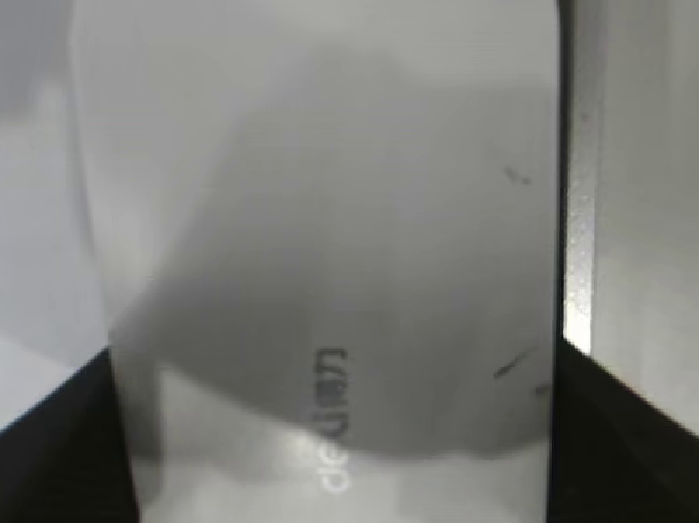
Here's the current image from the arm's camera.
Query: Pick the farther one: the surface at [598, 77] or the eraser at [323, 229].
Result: I'd go with the surface at [598, 77].
